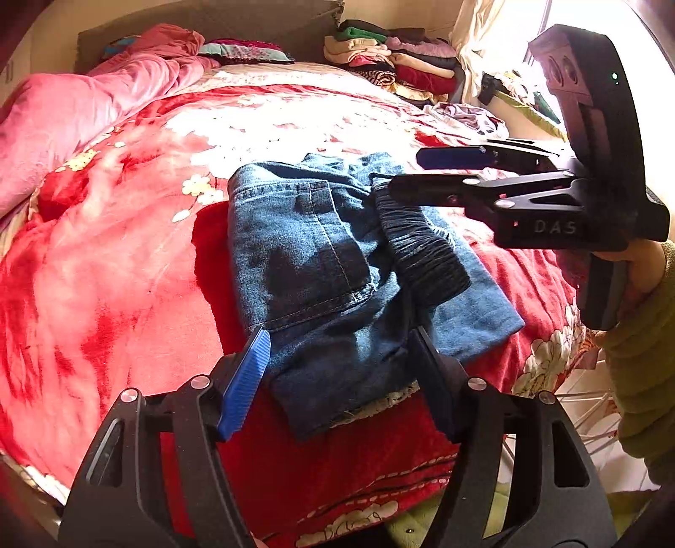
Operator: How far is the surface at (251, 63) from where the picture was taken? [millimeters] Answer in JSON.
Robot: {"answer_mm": 1143}
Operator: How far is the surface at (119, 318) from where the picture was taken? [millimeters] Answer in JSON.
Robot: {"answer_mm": 121}
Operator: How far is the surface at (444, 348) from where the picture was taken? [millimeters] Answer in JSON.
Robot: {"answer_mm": 155}
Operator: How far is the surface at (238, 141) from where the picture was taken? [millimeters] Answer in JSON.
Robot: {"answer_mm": 283}
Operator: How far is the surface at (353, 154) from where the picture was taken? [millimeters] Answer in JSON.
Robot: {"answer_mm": 313}
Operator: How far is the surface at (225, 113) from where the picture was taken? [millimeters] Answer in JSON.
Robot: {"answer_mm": 353}
